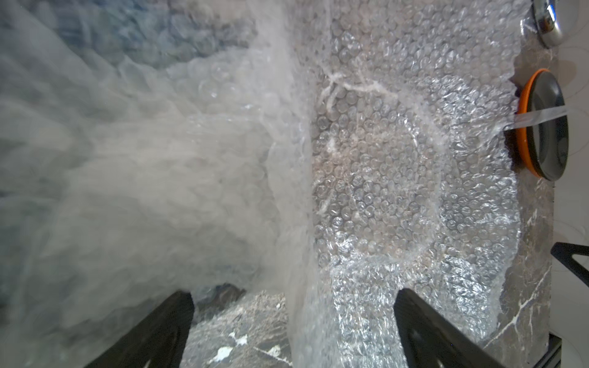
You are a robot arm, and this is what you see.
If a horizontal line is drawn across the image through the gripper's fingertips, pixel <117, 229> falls above it.
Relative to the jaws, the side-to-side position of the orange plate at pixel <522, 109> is 12.0 inches right.
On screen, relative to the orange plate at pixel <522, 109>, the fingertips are lower.
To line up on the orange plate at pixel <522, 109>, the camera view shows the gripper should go up.
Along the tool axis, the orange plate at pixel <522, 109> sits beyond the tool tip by 8.8 inches.
